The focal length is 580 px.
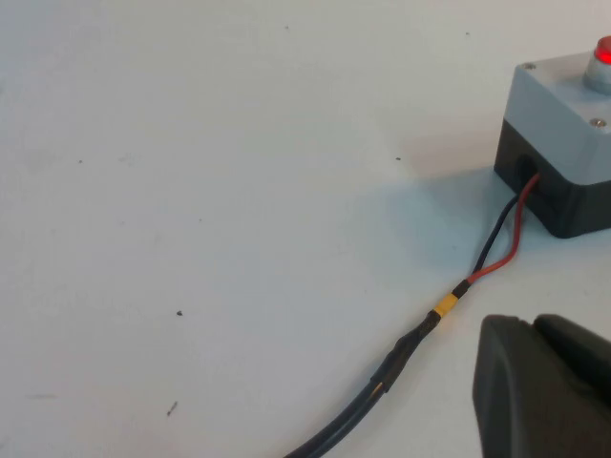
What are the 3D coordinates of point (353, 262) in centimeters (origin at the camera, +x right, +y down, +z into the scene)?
(2.9, 1.4, 30.4)

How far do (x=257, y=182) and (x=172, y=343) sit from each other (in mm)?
126

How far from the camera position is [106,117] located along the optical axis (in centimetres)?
42.7

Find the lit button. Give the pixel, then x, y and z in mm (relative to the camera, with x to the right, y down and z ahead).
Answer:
[601, 59], at (143, -84, 276)

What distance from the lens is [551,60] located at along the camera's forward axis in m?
0.308

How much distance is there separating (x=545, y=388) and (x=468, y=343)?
183 millimetres

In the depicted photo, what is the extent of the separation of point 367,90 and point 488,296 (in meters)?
0.207

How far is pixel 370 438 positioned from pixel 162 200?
0.637 ft

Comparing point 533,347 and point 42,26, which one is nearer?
point 533,347

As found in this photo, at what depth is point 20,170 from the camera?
1.265 ft

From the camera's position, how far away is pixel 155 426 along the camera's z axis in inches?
9.52

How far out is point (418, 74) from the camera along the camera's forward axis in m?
0.440

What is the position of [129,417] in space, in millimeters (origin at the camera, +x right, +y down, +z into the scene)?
(-72, 76, 246)

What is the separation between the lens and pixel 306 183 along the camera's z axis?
1.169 feet

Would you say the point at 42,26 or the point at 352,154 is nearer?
the point at 352,154

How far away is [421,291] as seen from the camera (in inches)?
11.30

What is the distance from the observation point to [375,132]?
392 millimetres

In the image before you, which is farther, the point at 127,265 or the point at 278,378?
the point at 127,265
